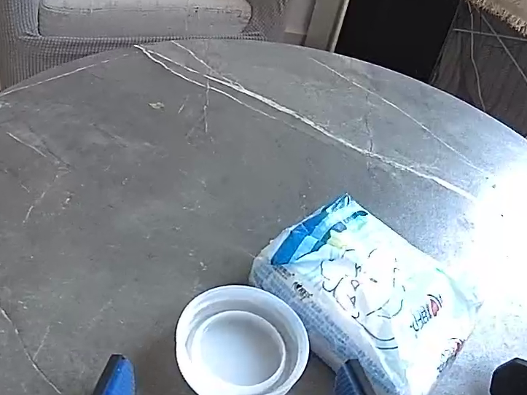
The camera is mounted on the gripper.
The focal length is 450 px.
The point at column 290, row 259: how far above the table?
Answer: 1.8 cm
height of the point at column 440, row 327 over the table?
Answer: 1.8 cm
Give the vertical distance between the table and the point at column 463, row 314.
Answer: 1.9 cm
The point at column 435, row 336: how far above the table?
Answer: 1.8 cm
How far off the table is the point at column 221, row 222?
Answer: 0.0 cm
